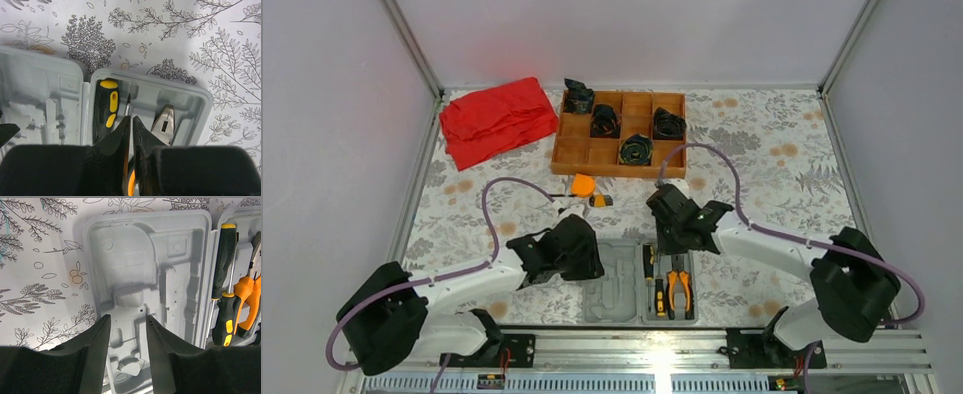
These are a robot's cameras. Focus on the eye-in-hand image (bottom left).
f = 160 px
- Please estimate the fingertips' distance from the orange-handled pliers at (244,298). Tell me briefly.
- Estimated at 16.7 cm.
